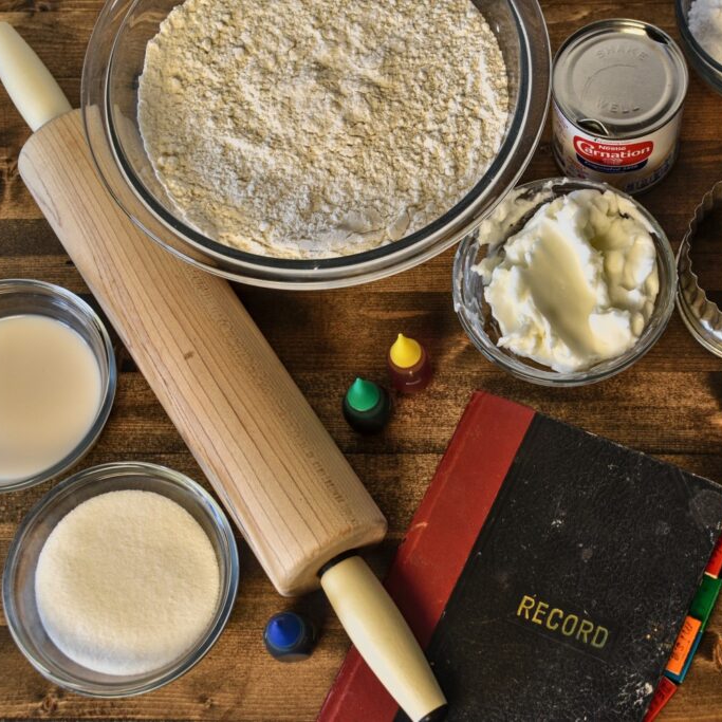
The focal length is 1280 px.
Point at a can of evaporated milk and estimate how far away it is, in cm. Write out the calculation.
Pixel: (618, 104)
Edges: (614, 186), (623, 19)
Apparent span = sqrt((623 - 614)^2 + (186 - 19)^2) = 167 px
Physical span ≈ 7.7 cm
Depth = focal length * physical span / apparent span = 1280 * 7.7 / 167 = 59.0 cm
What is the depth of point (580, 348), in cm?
58.1
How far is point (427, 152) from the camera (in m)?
0.58
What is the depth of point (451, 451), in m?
0.60
